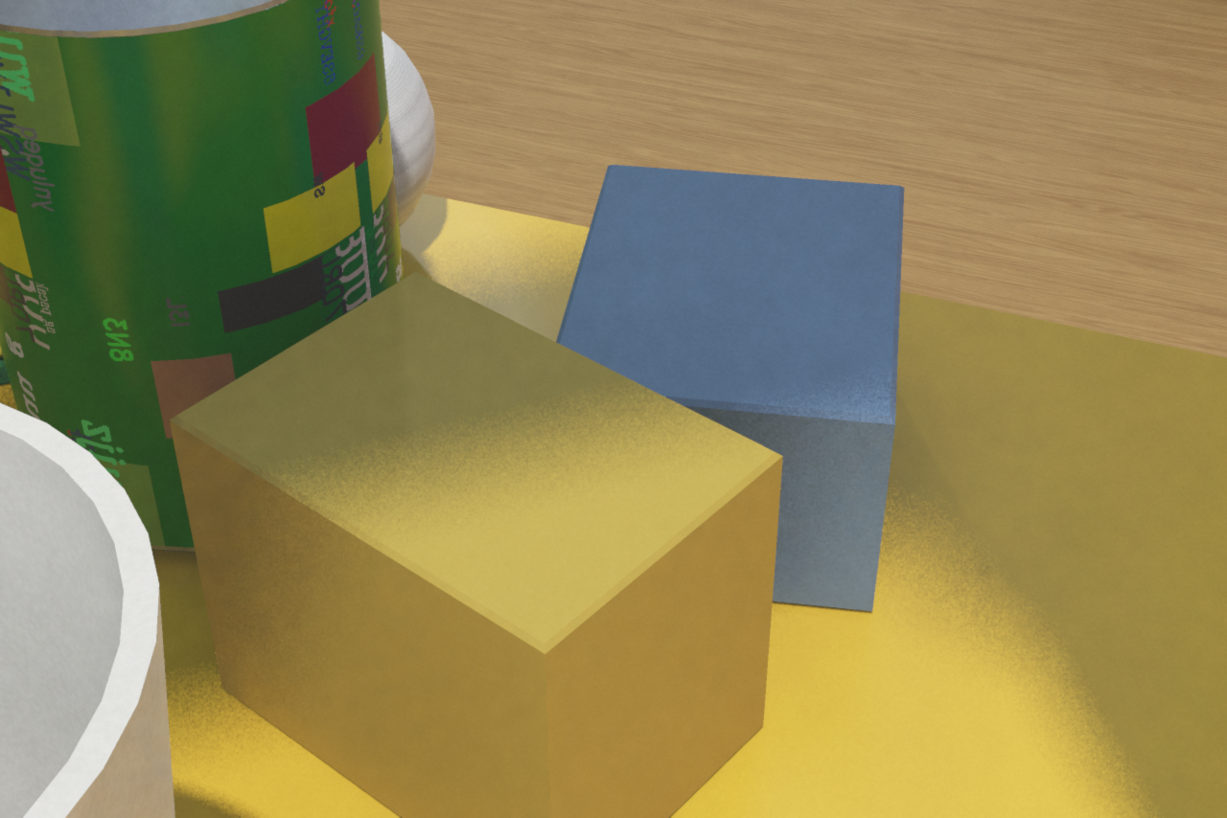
### quick check: the block seen at (762,339) or the box seen at (482,564) closer to cam?
The box.

### Guess how far the surface at (140,308) is from the lens.
About 28.9 centimetres.

### which is deeper the surface at (469,629) or the surface at (297,777)
The surface at (297,777).

### I'd like to know the distance between the block seen at (762,339) and the box seen at (482,564).
About 8.5 centimetres.

### What's the range from the camera to the surface at (761,261)?
About 32.4 centimetres.

### What's the z-distance of the surface at (780,507) from the camera?
About 30.2 centimetres.

